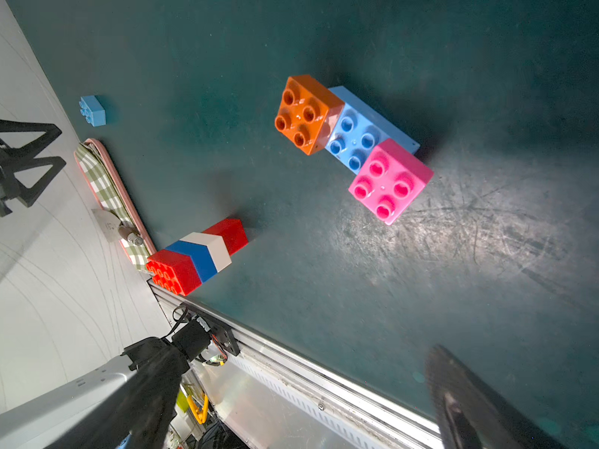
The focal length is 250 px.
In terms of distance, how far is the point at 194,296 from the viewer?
52.0 centimetres

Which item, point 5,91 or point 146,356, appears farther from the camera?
point 5,91

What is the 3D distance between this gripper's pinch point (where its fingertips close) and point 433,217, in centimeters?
12.9

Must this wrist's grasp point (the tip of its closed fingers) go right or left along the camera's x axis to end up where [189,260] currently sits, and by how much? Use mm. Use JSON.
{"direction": "left", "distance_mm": 107}

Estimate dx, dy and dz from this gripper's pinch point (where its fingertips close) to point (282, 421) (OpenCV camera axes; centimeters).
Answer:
(-3.4, 31.6, 40.8)

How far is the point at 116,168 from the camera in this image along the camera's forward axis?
0.503m

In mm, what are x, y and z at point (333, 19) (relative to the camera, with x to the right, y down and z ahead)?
(21, -120, 157)

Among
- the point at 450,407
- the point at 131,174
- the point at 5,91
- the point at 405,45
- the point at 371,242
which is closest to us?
the point at 450,407

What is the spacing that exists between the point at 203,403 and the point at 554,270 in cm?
107.1

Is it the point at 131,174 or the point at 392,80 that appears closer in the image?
the point at 392,80

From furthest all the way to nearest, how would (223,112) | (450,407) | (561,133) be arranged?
1. (223,112)
2. (561,133)
3. (450,407)

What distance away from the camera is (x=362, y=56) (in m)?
0.156

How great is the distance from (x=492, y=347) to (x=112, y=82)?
0.536m

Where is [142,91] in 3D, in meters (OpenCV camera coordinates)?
(-0.208, -0.164, 0.326)

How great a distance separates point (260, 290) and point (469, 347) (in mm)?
238

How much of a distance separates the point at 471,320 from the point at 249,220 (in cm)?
22.6

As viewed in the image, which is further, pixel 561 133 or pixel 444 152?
pixel 444 152

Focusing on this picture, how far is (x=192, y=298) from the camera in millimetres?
535

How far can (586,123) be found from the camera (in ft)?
0.374

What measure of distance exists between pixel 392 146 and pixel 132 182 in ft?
1.653

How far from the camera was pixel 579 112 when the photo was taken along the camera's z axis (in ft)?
0.373

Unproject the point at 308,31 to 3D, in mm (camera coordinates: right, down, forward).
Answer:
(6, -122, 169)

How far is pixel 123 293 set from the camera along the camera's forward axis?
693 mm

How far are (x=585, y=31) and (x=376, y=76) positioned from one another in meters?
0.087

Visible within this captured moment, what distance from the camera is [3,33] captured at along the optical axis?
497 millimetres

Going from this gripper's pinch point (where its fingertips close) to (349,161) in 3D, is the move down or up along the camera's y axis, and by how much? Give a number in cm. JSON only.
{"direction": "up", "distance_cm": 8.8}

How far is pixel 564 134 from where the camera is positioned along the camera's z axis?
0.119 metres
